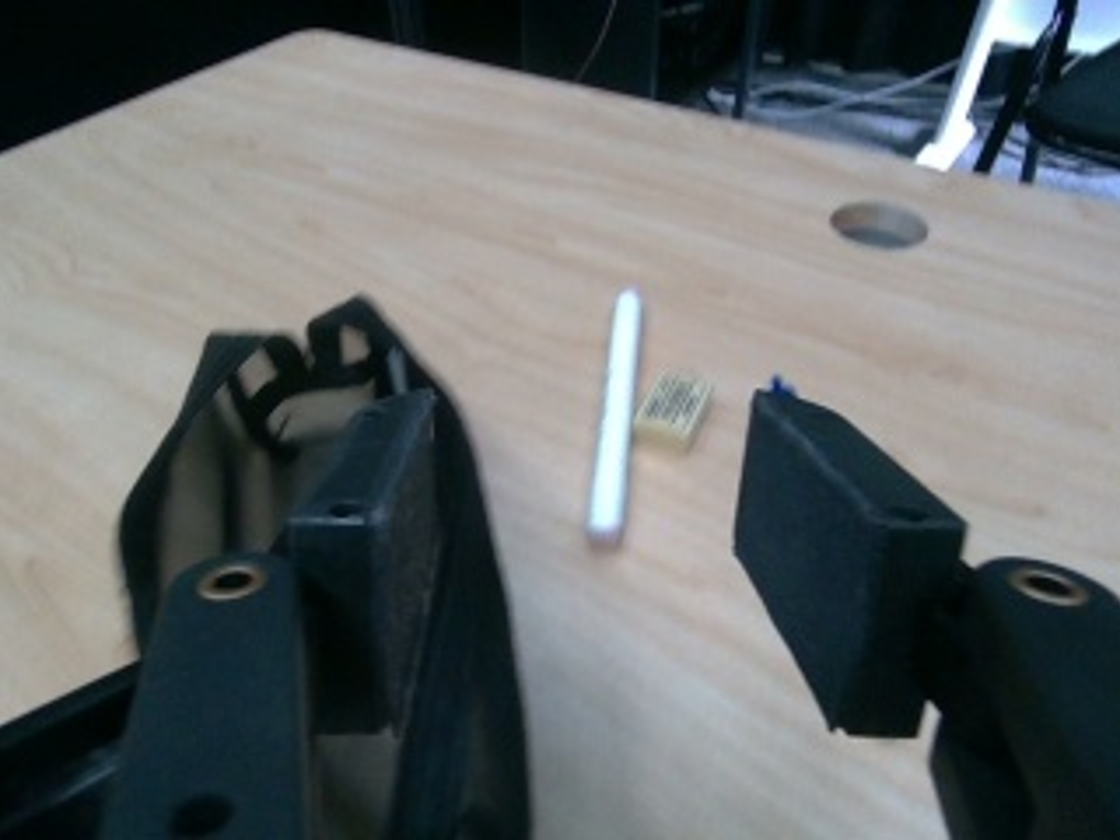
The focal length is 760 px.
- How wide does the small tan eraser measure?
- 2.4 centimeters.
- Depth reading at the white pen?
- 30.1 centimeters.
